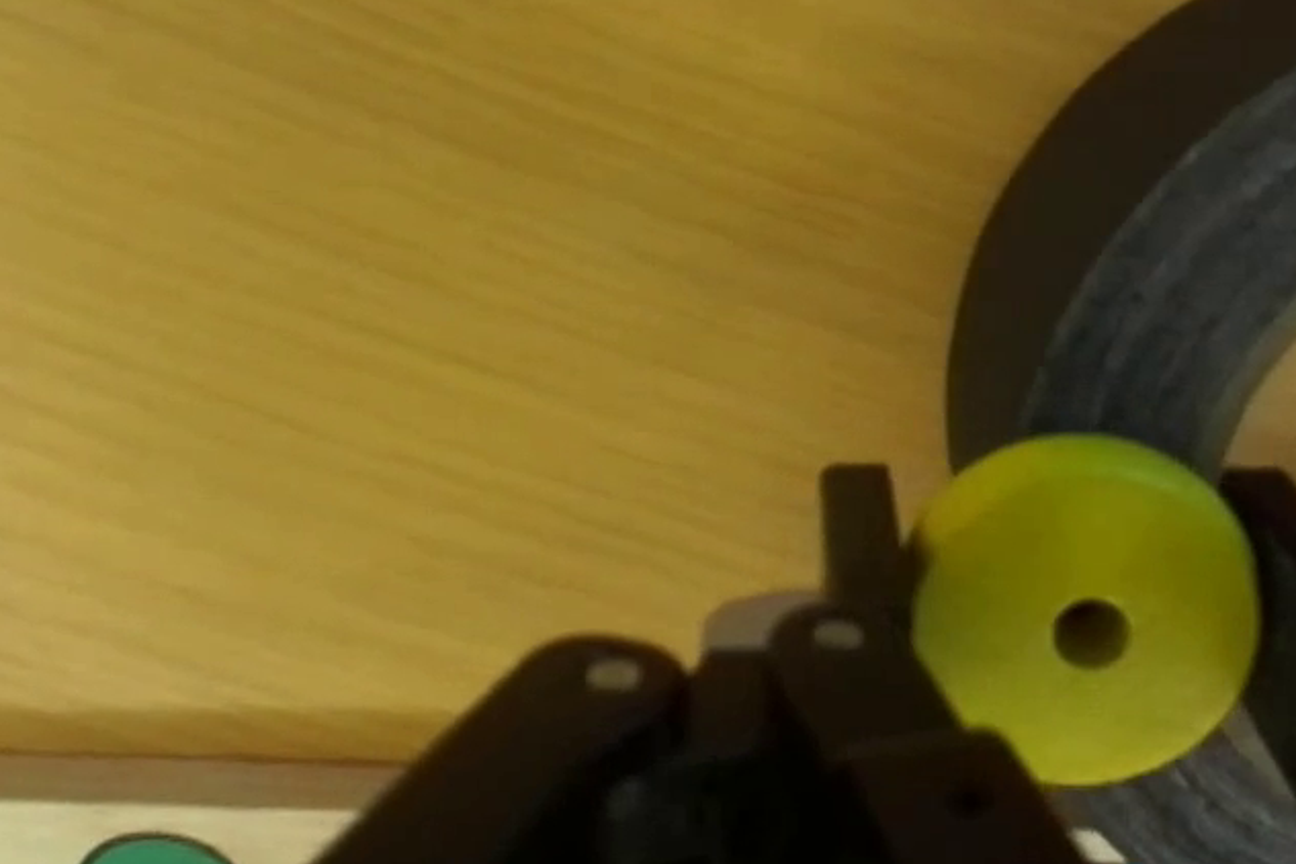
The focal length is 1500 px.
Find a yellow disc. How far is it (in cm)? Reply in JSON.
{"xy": [1086, 562], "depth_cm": 14.5}
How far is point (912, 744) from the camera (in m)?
0.104
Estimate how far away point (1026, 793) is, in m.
0.098
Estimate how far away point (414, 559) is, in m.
0.212
